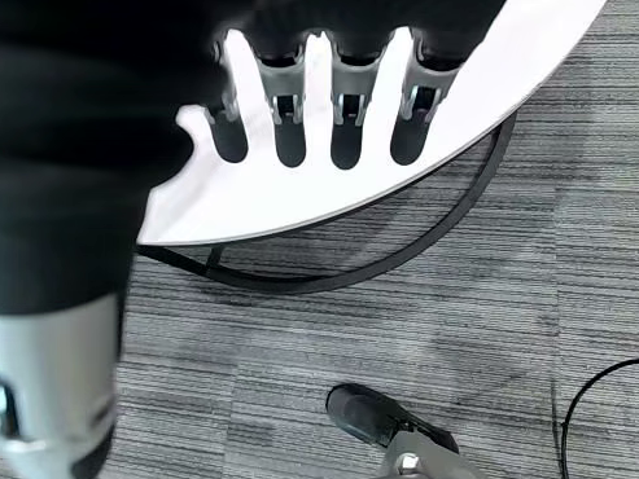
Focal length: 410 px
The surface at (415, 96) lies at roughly 13.6 cm from the camera.
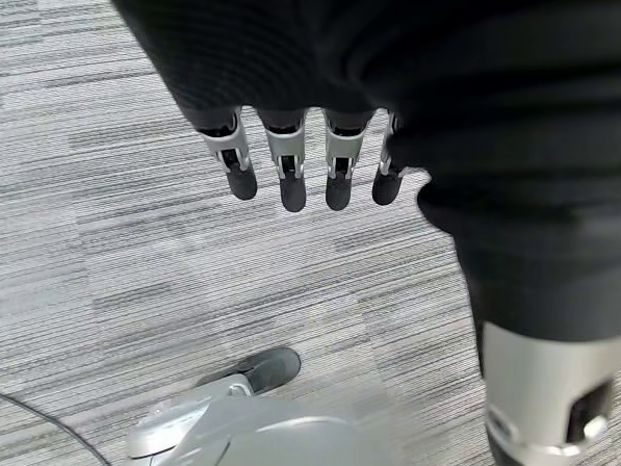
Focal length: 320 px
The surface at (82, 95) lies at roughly 64.5 cm from the camera.
